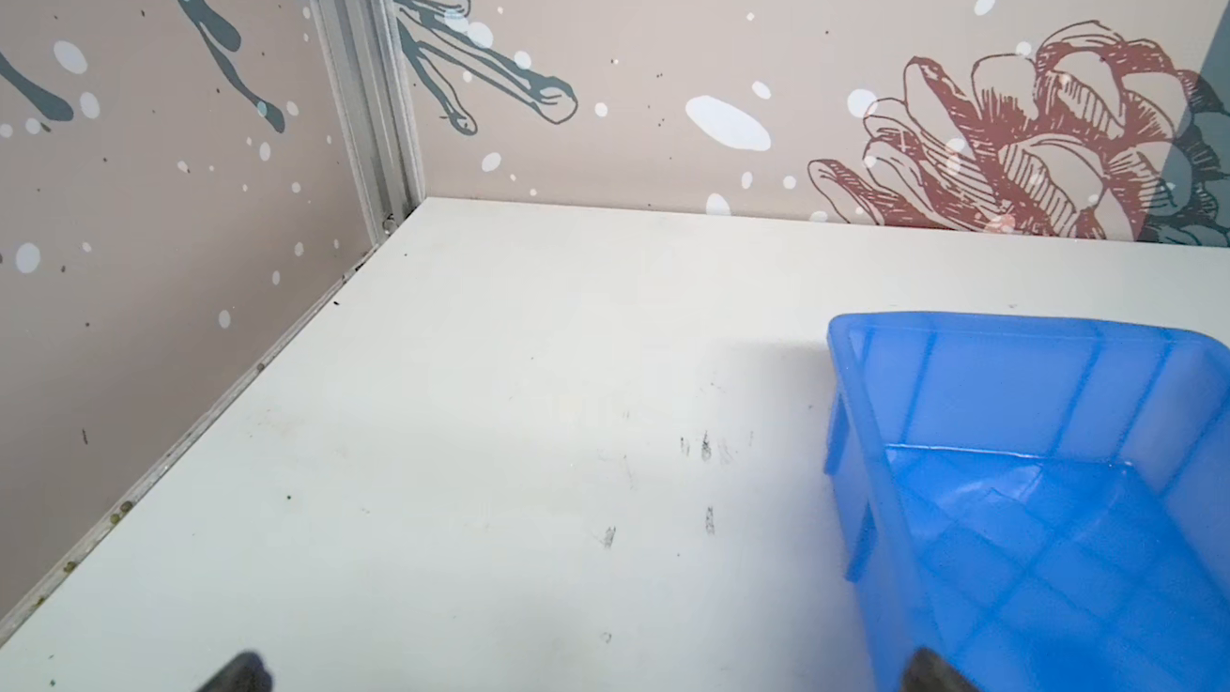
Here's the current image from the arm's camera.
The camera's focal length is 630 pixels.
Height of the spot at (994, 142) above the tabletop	3.9 cm
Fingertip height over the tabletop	10.9 cm
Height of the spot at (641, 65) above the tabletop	8.6 cm
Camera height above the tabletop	20.4 cm
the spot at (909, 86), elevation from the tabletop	7.3 cm
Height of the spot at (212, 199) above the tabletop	5.7 cm
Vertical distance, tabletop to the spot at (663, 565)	0.0 cm
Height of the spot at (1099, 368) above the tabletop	4.6 cm
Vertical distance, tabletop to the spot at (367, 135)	4.3 cm
